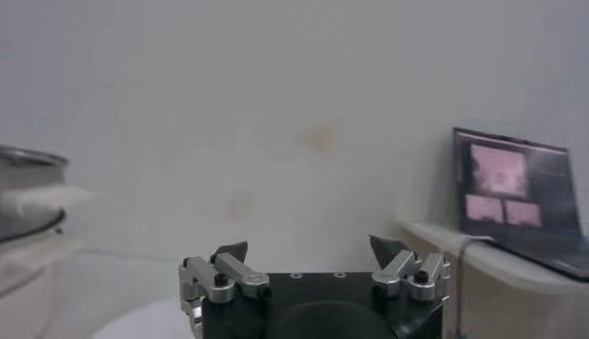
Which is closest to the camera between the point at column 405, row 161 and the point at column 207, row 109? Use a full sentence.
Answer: Between the point at column 405, row 161 and the point at column 207, row 109, the lens is nearest to the point at column 207, row 109.
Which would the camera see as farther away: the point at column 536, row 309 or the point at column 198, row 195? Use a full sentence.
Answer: Of the pair the point at column 536, row 309 and the point at column 198, row 195, the one farther out is the point at column 198, row 195.
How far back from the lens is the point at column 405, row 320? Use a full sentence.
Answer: The photo places the point at column 405, row 320 at a depth of 13.3 cm.
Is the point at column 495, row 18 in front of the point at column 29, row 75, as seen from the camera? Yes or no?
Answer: no
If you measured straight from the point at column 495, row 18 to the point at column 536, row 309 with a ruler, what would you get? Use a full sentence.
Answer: The point at column 495, row 18 and the point at column 536, row 309 are 72.4 cm apart.
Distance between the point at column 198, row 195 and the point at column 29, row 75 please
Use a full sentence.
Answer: The actual distance between the point at column 198, row 195 and the point at column 29, row 75 is close to 41.3 cm.
